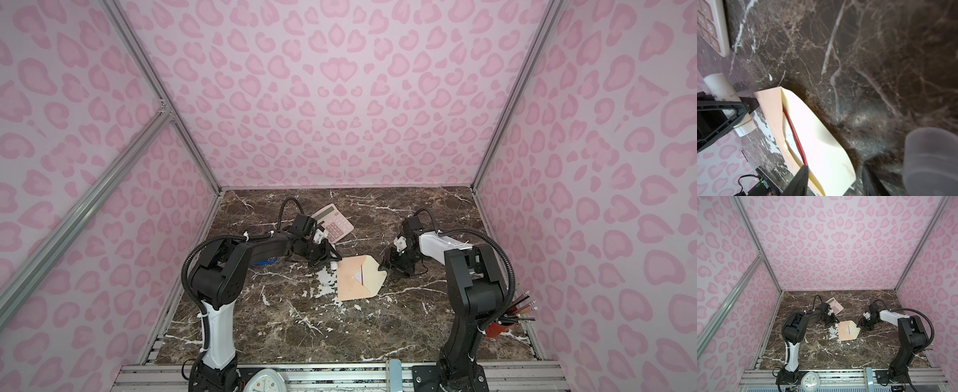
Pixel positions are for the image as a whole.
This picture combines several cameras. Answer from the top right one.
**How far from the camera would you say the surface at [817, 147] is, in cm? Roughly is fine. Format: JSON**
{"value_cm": 12}

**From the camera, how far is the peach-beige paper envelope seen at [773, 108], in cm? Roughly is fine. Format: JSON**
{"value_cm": 16}

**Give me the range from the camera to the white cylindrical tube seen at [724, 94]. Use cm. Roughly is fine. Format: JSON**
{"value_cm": 17}

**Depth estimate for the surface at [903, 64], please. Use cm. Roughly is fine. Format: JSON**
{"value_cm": 5}

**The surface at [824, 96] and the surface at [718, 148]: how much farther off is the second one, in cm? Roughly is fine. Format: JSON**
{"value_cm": 52}

